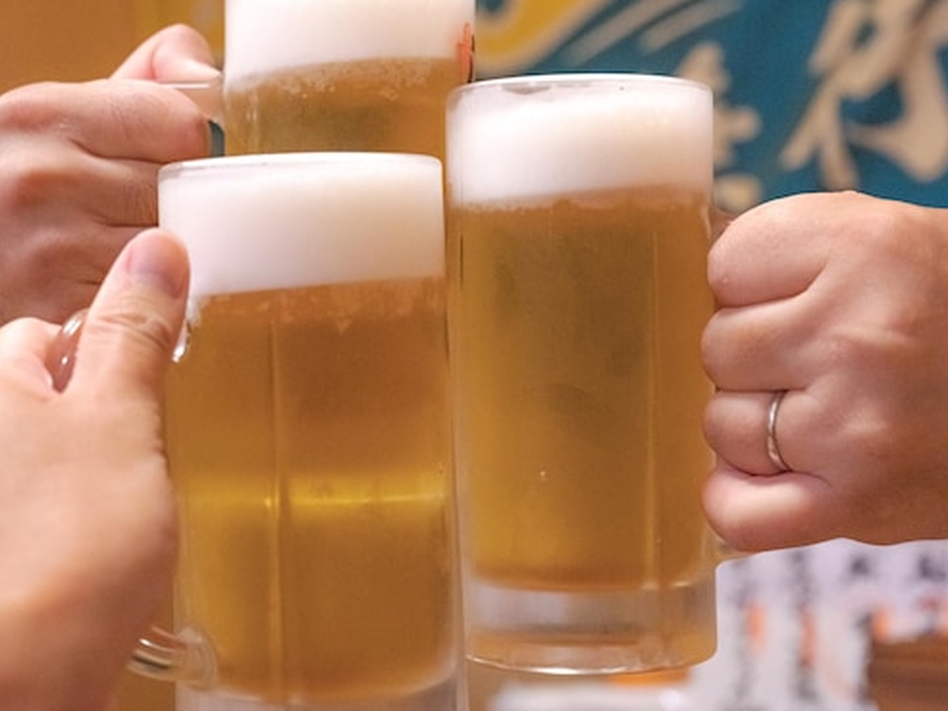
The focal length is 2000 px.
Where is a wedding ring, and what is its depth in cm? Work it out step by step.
Pixel: (773, 436)
Edge pixels: (775, 392), (781, 473)
Span in the image = sqrt((781 - 775)^2 + (473 - 392)^2) = 81 px
Actual span: about 2.1 cm
Depth = focal length * actual span / span in the image = 2000 * 2.1 / 81 = 51.9 cm
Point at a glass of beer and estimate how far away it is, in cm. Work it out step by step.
Pixel: (580, 370)
Edge pixels: (575, 76), (586, 671)
Span in the image = sqrt((586 - 575)^2 + (671 - 76)^2) = 595 px
Actual span: about 15.3 cm
Depth = focal length * actual span / span in the image = 2000 * 15.3 / 595 = 51.4 cm
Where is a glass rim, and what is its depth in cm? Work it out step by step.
Pixel: (293, 162)
Edge pixels: (160, 168), (438, 158)
Span in the image = sqrt((438 - 160)^2 + (168 - 158)^2) = 278 px
Actual span: about 6.6 cm
Depth = focal length * actual span / span in the image = 2000 * 6.6 / 278 = 47.5 cm
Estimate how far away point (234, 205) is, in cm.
47.9
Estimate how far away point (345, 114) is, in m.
0.540
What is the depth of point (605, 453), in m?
0.509
